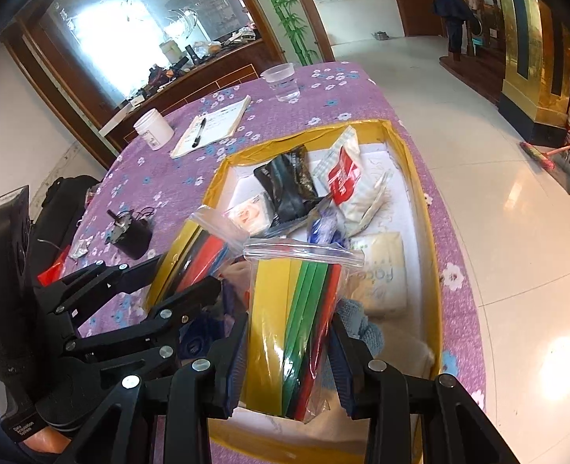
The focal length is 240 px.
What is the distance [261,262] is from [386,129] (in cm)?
20.4

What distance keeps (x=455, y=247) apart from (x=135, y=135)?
67.51 inches

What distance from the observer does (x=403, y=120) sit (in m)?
1.473

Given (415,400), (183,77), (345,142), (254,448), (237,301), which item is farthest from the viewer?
(183,77)

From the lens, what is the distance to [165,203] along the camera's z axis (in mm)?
394

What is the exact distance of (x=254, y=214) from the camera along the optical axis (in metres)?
0.249

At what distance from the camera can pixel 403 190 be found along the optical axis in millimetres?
224

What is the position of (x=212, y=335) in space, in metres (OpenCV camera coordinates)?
(-0.054, 0.075, 0.161)

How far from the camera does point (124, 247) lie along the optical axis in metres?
0.323

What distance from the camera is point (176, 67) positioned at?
1.040 meters

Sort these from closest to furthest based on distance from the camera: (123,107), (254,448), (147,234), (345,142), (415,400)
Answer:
1. (415,400)
2. (254,448)
3. (345,142)
4. (147,234)
5. (123,107)

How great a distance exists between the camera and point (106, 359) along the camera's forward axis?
8.8 cm

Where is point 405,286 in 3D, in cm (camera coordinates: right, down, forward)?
(8.7, 3.7, 15.5)

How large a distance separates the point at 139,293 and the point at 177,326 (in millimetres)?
236

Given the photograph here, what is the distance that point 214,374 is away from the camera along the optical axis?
70 millimetres

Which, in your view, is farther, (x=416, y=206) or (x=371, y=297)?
(x=416, y=206)

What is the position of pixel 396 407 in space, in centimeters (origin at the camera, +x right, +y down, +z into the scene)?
(3.2, 4.9, 5.0)

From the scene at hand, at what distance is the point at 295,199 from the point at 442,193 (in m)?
1.175

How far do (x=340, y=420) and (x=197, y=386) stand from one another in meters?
0.120

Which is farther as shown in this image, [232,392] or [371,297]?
[371,297]

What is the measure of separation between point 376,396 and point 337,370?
2.6 cm

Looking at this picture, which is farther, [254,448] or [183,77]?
[183,77]

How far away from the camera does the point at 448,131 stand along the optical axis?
1.280m
